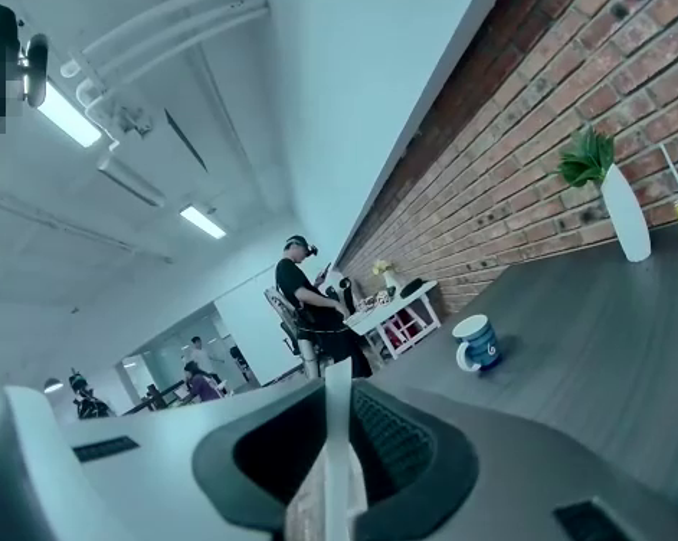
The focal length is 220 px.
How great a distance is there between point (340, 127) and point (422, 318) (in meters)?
1.32

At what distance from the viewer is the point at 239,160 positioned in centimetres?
282.2

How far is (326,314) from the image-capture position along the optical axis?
5.316 feet

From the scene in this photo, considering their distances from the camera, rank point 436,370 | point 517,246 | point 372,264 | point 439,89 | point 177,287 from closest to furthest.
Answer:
point 436,370
point 439,89
point 517,246
point 372,264
point 177,287

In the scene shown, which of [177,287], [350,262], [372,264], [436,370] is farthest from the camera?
[177,287]

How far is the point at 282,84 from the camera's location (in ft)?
4.75

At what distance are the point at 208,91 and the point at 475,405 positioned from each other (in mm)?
2918

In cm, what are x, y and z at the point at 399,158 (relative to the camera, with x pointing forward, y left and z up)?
(107.1, -32.3, 60.0)

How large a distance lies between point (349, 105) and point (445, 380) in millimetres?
1216

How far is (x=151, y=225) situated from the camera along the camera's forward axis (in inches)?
116.11

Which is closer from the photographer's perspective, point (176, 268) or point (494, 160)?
point (494, 160)

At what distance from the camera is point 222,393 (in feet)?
9.52

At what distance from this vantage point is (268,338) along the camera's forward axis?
13.979ft

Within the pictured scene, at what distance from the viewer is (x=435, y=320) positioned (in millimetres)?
1353

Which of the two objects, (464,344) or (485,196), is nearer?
(464,344)

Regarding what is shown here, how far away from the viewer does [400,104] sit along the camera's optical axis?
67.7 centimetres

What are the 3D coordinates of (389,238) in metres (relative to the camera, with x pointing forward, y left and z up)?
(1.695, -0.401, 0.260)

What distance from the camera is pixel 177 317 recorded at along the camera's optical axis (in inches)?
157.12

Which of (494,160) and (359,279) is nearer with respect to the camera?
(494,160)

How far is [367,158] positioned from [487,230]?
2.299 ft

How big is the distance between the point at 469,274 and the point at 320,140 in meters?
1.38

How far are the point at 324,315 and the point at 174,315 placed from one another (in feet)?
13.85

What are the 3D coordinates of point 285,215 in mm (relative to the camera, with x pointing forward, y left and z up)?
(4725, 1194, 1248)
